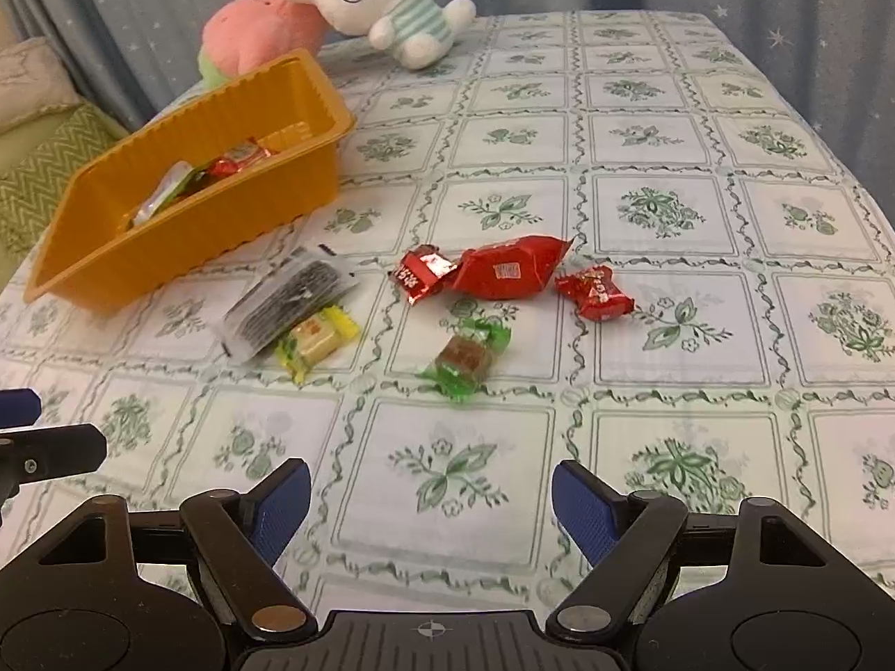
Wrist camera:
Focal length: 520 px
**Of the pink star plush at (265, 23) and the green candy at (467, 361), which one is farther from the camera?**
the pink star plush

**Let me know the depth of the orange plastic tray.**
approx. 0.331 m

**Let me know the depth of the white bunny plush at (390, 3).**
approx. 0.454 m

**Need to know how long the yellow candy at (316, 342) is before moving on.**
approx. 0.045 m

